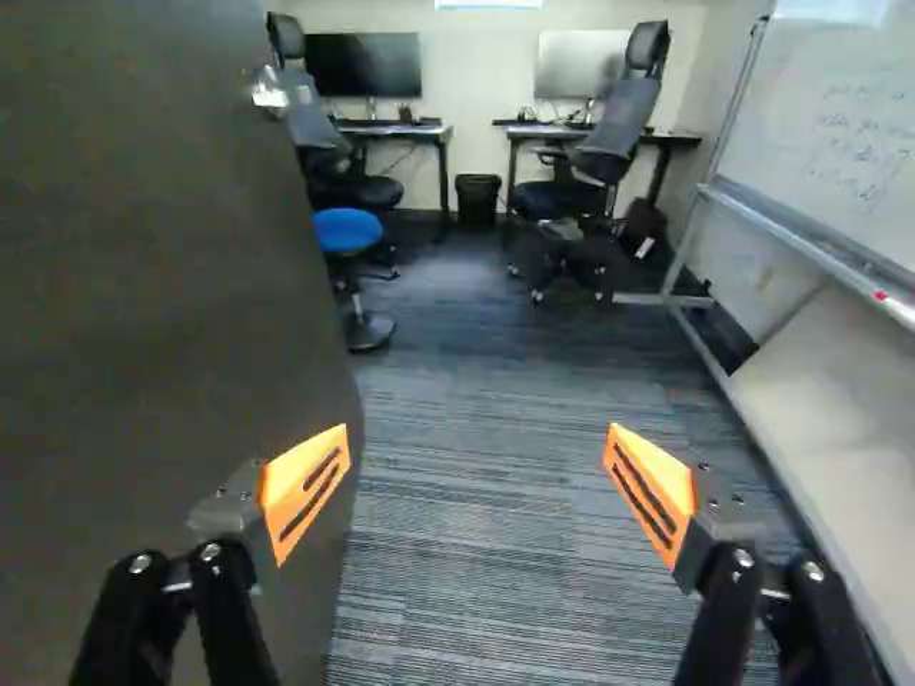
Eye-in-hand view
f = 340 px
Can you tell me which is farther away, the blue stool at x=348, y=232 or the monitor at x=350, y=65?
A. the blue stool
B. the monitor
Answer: B. the monitor
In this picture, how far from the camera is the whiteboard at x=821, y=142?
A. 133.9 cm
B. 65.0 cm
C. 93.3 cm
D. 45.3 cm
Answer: C. 93.3 cm
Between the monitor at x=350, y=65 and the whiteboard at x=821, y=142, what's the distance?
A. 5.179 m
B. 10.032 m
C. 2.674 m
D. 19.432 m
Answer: C. 2.674 m
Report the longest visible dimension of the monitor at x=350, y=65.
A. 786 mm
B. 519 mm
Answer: A. 786 mm
